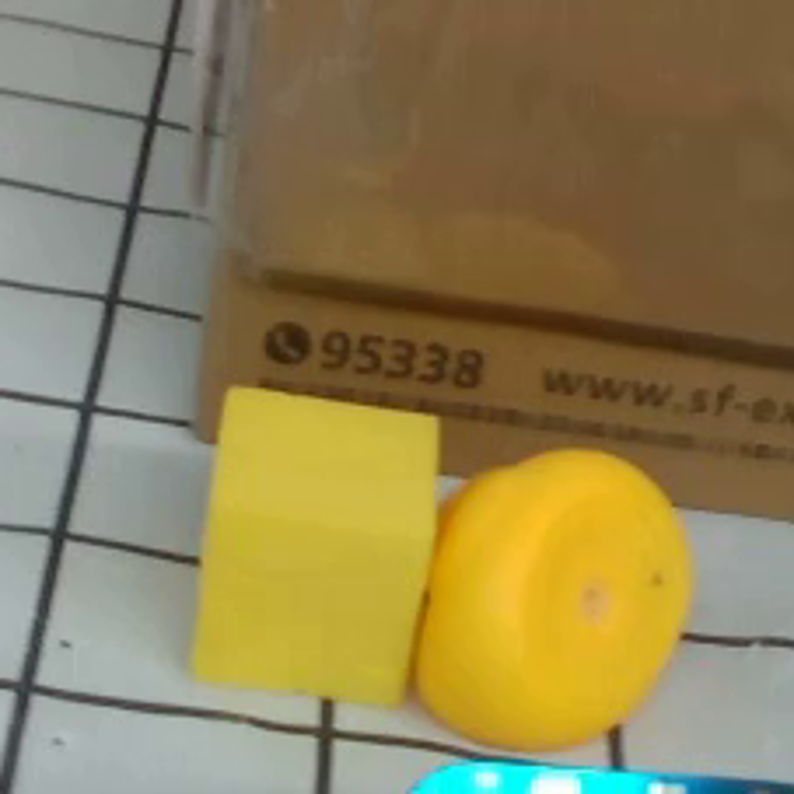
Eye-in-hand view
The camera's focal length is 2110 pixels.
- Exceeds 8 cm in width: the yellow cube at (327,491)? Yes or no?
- No
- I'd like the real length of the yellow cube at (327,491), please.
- 4.9 cm
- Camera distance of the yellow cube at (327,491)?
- 33.4 cm
